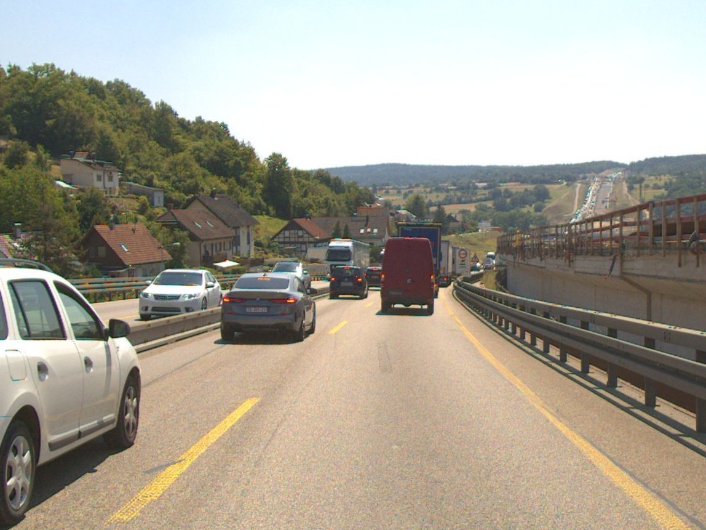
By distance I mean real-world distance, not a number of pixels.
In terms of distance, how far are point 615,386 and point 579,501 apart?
734 cm

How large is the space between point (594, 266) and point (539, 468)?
35.5 meters

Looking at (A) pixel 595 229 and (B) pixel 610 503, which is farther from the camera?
(A) pixel 595 229

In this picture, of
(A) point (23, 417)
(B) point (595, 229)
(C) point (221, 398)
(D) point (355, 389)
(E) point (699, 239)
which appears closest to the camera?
(A) point (23, 417)

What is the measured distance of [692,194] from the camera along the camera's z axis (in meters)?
27.8

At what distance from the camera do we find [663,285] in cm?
3334

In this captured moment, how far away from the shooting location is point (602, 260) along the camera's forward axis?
134ft

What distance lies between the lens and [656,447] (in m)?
8.91

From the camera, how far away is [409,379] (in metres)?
14.3

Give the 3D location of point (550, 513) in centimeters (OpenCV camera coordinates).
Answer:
(131, 156, 650)

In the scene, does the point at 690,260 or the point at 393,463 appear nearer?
the point at 393,463

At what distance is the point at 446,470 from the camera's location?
25.5 feet

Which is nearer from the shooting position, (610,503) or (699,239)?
(610,503)

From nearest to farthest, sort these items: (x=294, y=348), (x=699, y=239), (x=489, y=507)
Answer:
(x=489, y=507)
(x=294, y=348)
(x=699, y=239)

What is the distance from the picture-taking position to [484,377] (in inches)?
584

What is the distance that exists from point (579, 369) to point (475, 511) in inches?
410

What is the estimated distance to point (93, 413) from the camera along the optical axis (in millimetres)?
7514

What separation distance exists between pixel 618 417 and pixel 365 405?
284cm

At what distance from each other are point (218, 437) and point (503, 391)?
16.5ft

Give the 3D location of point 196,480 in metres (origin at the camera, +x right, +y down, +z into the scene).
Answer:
(-1.13, 1.49, 7.24)

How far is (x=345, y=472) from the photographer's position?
25.1ft

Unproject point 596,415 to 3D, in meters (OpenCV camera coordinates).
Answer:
(2.72, 1.60, 11.02)

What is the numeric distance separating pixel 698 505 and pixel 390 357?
36.9 feet
